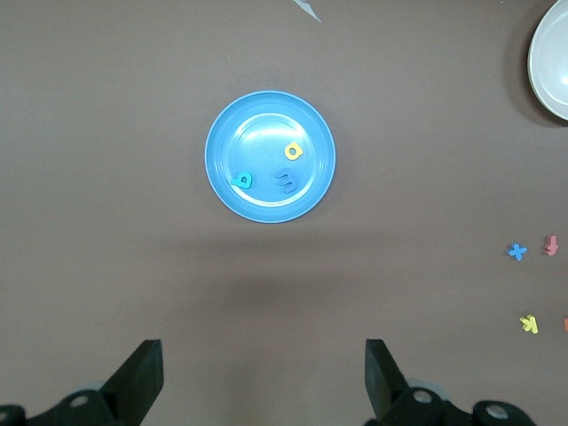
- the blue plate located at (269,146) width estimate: 0.197 m
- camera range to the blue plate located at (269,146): 0.537 m
